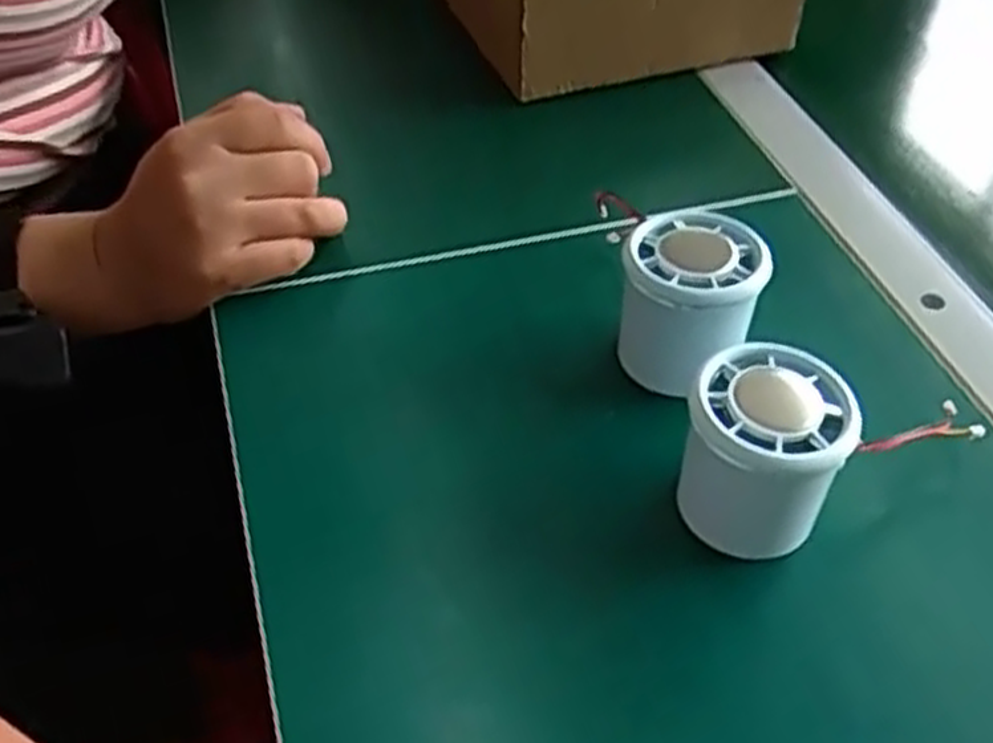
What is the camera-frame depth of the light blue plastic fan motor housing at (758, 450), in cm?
37.1
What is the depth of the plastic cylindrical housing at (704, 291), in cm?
41.5
